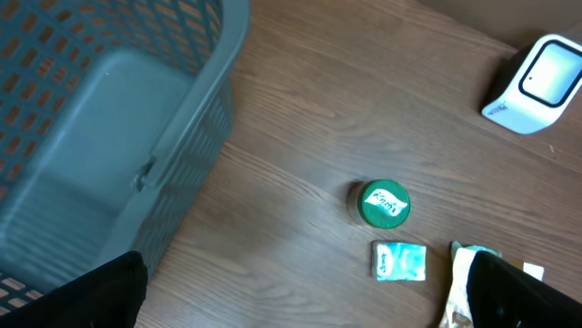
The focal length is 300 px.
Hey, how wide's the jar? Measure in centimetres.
6.2
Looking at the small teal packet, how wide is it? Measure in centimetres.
5.5
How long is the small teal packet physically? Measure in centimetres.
7.8
